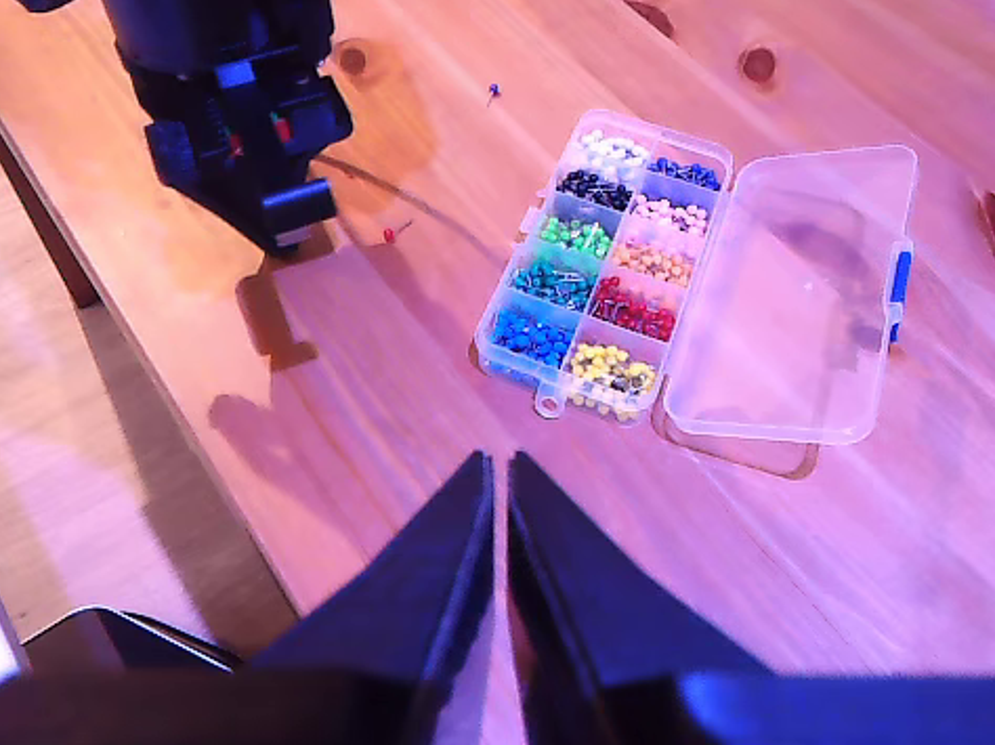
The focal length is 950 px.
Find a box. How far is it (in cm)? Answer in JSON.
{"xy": [790, 307], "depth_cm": 35.6}
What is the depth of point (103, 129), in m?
0.394
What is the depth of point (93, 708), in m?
0.055
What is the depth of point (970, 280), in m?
0.368
